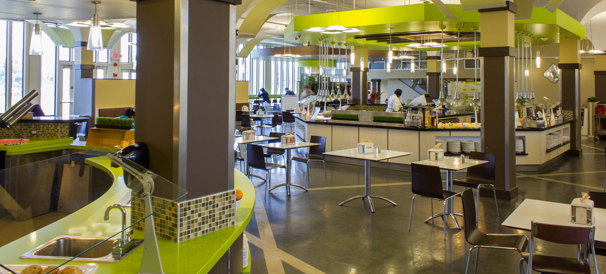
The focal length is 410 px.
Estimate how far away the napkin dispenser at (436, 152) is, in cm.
521.9
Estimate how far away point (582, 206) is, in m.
2.826
